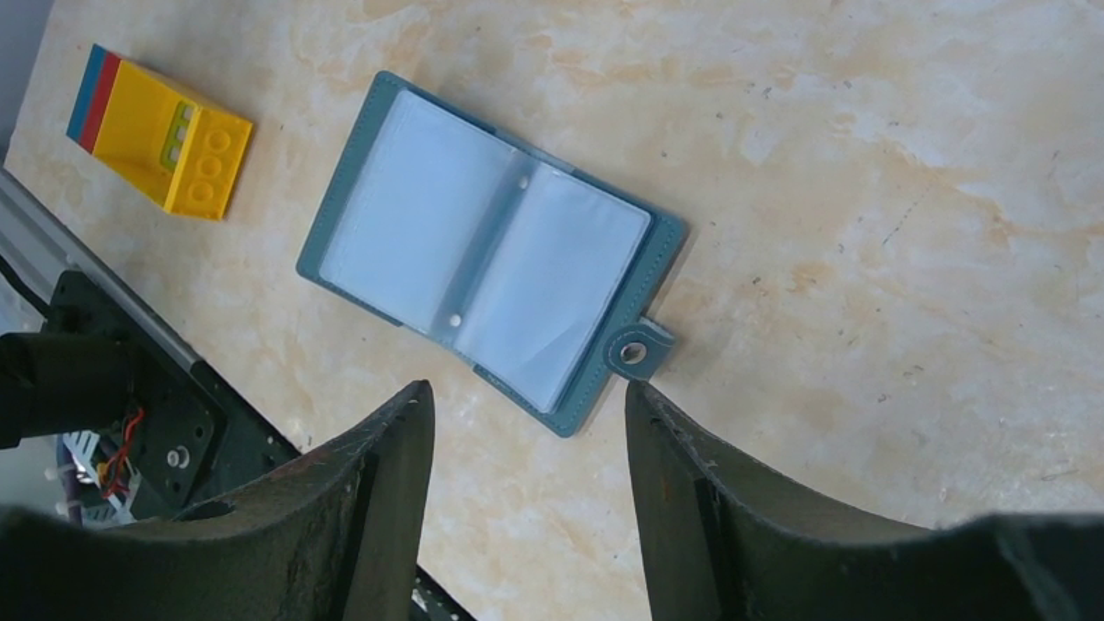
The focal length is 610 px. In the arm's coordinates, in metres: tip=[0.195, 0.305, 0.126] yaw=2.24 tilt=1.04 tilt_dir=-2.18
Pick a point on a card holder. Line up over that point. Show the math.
Card holder: pixel (507, 256)
Spot straight below the gripper: (656, 384)
Offset right in the image: about -0.064 m
Offset up in the image: about 0.056 m
Image right, in the arm's axes = (cos(yaw), sin(yaw)) = (cos(2.24), sin(2.24)) = (-0.620, 0.784)
Image up, in the arm's axes = (-sin(yaw), cos(yaw)) = (-0.784, -0.620)
Move = offset right * image right + offset up * image up = -0.064 * (-0.620, 0.784) + 0.056 * (-0.784, -0.620) = (-0.004, -0.085) m
New position = tip + move = (0.195, 0.305) + (-0.004, -0.085) = (0.191, 0.220) m
Length of the move = sqrt((-0.004)^2 + (-0.085)^2) = 0.085 m
Lined up before moving (within 0.02 m)? 0.085 >= 0.02, so no
